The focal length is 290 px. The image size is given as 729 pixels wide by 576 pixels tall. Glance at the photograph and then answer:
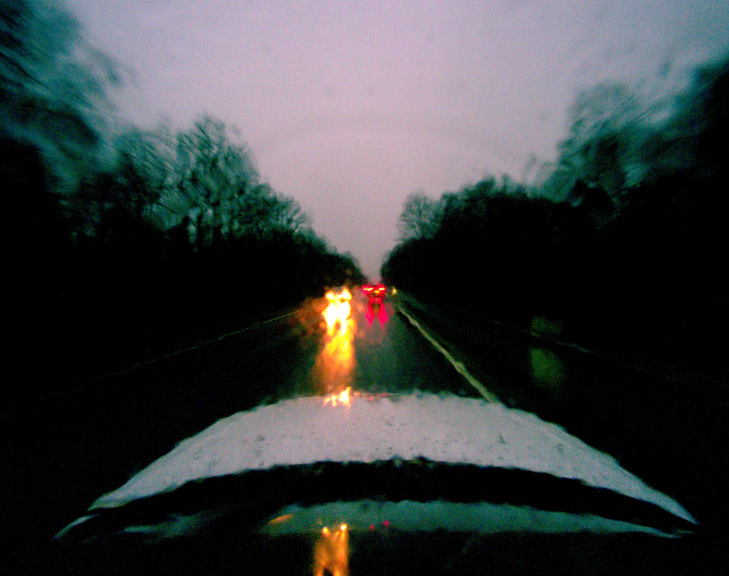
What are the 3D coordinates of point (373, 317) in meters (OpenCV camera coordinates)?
(0.78, 2.54, 25.50)

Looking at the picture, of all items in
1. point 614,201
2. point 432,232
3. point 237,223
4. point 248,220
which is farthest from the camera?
point 432,232

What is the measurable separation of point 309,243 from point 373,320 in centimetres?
2382

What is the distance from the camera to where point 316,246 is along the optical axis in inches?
1809

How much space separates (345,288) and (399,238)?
22.8 m

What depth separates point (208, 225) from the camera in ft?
84.0

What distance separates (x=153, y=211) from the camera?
14073mm

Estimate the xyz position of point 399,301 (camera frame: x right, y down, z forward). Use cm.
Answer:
(310, 118, 2547)

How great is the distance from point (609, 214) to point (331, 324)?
1218 cm

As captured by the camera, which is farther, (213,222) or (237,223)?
(237,223)

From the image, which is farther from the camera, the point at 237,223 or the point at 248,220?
the point at 237,223

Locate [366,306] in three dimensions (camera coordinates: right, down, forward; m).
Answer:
(0.16, 1.60, 25.58)

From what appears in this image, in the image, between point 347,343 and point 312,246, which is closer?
point 347,343

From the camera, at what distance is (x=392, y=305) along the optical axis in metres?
25.4

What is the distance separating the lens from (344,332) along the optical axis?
9.30 m

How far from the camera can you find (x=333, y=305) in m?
28.4

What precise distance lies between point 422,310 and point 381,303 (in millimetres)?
8963

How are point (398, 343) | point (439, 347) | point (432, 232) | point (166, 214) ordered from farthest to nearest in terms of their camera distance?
point (432, 232)
point (166, 214)
point (398, 343)
point (439, 347)

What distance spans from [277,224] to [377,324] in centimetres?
1397

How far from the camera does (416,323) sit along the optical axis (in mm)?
11015

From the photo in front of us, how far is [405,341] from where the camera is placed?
7750 mm

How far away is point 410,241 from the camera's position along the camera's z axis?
48.5m

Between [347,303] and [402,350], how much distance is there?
22004 millimetres
